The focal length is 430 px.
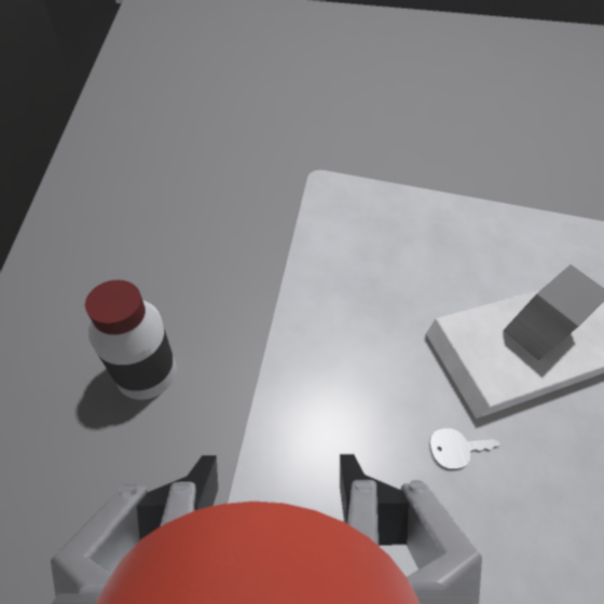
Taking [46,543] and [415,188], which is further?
[415,188]

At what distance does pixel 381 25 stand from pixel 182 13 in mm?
318

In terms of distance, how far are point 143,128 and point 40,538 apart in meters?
0.409

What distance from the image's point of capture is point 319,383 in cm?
32.1

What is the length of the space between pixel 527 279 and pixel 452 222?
0.301 feet

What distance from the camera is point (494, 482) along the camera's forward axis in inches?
11.46

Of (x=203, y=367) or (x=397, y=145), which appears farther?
(x=397, y=145)

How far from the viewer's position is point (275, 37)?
25.30 inches

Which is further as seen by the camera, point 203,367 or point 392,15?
point 392,15

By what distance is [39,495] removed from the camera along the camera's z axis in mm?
262

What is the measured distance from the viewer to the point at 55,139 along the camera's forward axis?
2.516 ft

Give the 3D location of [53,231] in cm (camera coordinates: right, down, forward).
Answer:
(-22.4, -6.4, 38.4)

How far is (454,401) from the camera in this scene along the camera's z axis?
12.72 inches

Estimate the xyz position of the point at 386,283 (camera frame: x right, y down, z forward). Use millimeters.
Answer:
(76, -17, 384)

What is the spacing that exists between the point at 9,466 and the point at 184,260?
0.196m

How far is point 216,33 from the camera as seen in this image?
0.631m

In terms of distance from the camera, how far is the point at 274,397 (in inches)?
12.27
